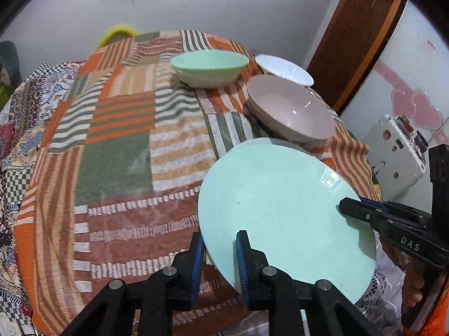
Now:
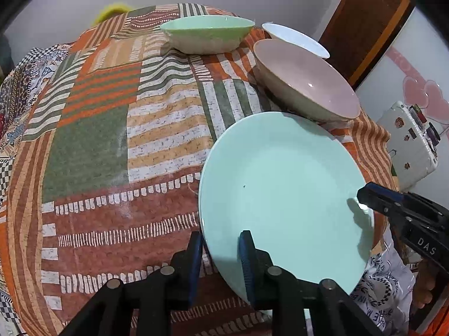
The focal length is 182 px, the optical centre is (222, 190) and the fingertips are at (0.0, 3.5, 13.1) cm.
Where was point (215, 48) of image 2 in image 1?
[217, 84]
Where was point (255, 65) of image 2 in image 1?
[249, 99]
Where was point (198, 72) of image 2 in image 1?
[203, 105]
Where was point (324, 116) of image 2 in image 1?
[305, 139]
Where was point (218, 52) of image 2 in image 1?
[219, 87]
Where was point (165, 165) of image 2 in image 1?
[182, 179]
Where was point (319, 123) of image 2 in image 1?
[301, 144]
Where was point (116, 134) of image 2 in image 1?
[141, 154]
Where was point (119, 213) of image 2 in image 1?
[146, 214]
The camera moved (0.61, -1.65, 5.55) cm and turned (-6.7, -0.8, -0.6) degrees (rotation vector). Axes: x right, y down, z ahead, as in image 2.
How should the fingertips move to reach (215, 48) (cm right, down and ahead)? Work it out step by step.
Same point in image 1: (217, 84)
Lens distortion: too large to triangulate
Depth ≈ 19.3 cm
Right of the camera ≈ -1.0 cm
Down from the camera ≈ -19.5 cm
From the fingertips = (right, down, depth) − fingertips = (-1.0, -19.5, 19.3) − (0.0, 3.5, 13.1) = (-1.0, -23.0, 6.2) cm
Between the fingers? no
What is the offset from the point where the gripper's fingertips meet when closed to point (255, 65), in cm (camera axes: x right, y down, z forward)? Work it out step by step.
Same point in image 1: (249, 99)
Lens distortion: too large to triangulate
Depth ≈ 21.4 cm
Right of the camera ≈ 4.8 cm
Down from the camera ≈ -18.0 cm
From the fingertips = (right, down, depth) − fingertips = (4.8, -18.0, 21.4) − (0.0, 3.5, 13.1) = (4.8, -21.5, 8.3) cm
Between the fingers? no
